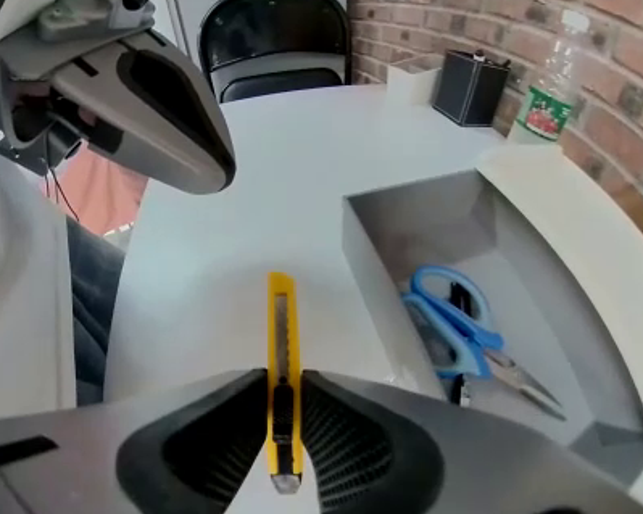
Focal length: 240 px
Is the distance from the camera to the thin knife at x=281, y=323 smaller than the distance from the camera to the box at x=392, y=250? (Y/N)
Y
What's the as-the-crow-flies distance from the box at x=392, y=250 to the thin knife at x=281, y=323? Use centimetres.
It comes to 11.4 centimetres.
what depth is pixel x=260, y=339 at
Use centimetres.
It's roughly 15.7 centimetres from the lens.
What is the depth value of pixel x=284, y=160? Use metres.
Approximately 0.290 metres.
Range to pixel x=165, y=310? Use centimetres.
I'd estimate 16.6 centimetres.
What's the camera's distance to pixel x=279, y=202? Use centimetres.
Around 24.1 centimetres.
